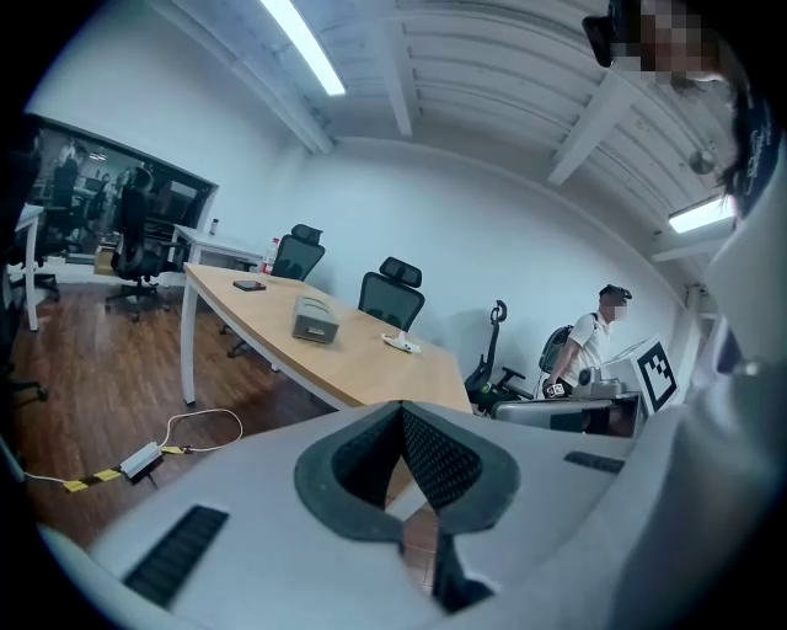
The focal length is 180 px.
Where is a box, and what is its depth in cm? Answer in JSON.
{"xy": [316, 321], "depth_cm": 47.7}
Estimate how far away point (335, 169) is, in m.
2.049
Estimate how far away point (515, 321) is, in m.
1.678
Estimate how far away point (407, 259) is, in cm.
190.3
